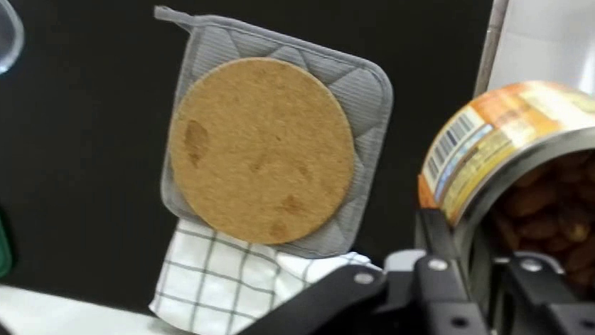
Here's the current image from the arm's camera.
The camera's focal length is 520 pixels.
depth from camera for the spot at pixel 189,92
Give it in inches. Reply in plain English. The image puts the spot at pixel 189,92 at a depth of 20.7 inches.
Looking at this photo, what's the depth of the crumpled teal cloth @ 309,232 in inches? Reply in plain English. I don't see any crumpled teal cloth in this image.
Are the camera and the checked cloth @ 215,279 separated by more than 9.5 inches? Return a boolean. true
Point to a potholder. 363,97
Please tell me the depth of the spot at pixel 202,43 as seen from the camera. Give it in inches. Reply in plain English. Looking through the camera, the spot at pixel 202,43 is about 20.7 inches away.
